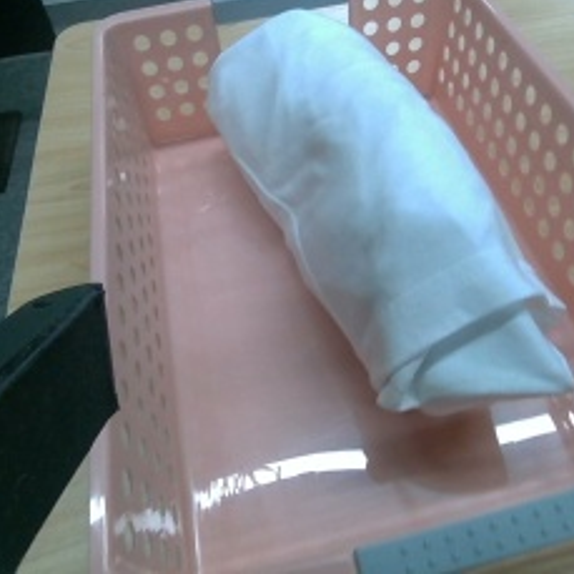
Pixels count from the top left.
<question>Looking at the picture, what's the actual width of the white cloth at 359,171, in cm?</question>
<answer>8.8cm.</answer>
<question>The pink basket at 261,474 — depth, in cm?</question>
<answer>22.9cm.</answer>
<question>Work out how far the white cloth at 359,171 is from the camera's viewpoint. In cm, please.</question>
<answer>21.7cm.</answer>
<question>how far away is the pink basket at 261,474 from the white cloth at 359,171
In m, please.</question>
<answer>0.132m.</answer>
